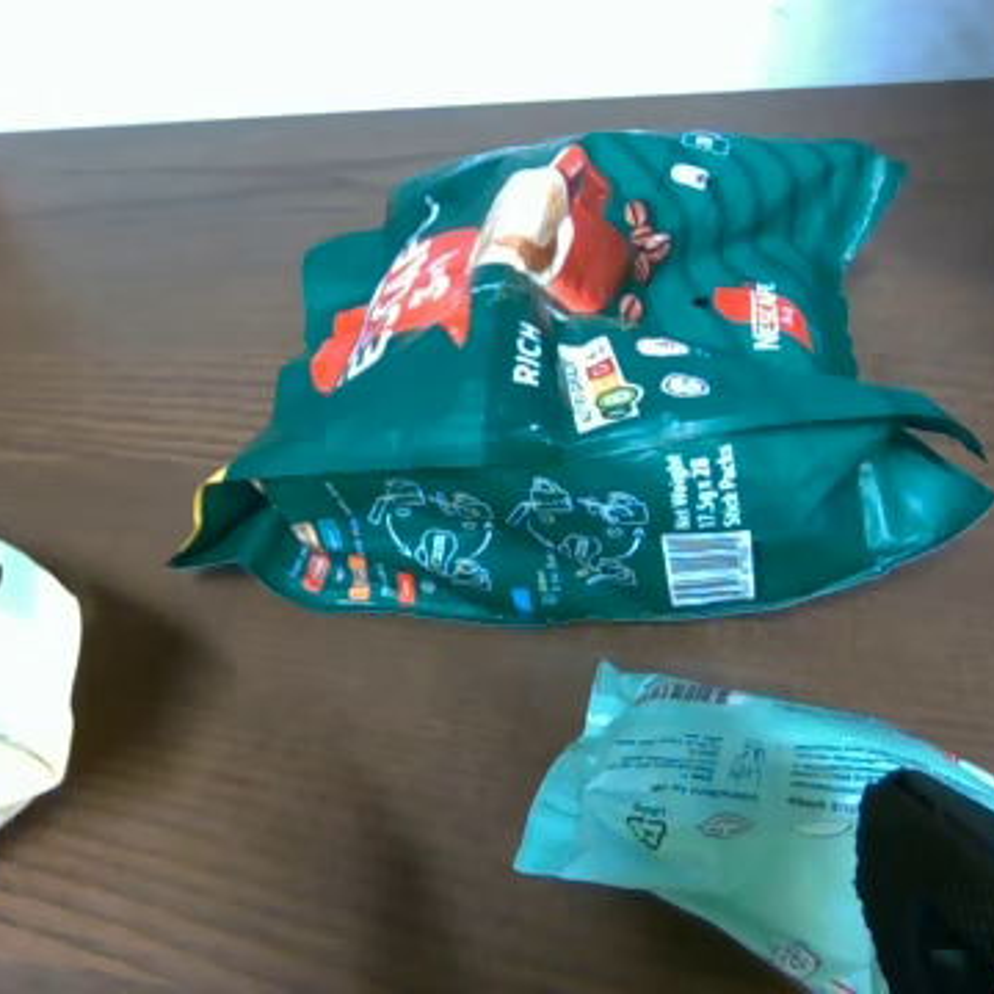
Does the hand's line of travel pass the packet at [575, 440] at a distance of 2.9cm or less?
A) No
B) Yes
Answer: A
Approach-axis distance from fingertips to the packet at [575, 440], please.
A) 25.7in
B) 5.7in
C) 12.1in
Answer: B
